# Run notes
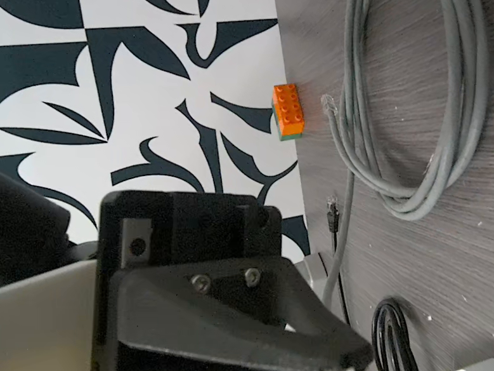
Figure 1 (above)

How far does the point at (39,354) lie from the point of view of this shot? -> 15.9 cm
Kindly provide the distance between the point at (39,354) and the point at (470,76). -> 21.4 cm
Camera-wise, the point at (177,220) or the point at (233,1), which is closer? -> The point at (177,220)
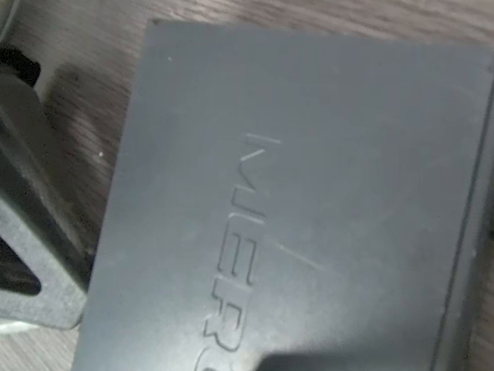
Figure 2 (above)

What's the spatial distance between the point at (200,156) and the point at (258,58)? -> 2.9 cm
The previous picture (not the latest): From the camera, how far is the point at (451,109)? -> 21.9 cm
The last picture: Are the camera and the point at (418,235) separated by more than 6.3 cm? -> Yes
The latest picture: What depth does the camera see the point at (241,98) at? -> 11.3 cm
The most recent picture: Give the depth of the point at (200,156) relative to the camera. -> 12.0 cm
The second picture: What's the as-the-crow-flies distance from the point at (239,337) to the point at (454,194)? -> 6.0 cm
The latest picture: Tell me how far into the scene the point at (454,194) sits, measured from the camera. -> 7.5 cm
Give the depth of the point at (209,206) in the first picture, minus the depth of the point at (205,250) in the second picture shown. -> 7.0 cm
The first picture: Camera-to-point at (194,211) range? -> 18.3 cm
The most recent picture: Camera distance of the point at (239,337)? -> 10.6 cm
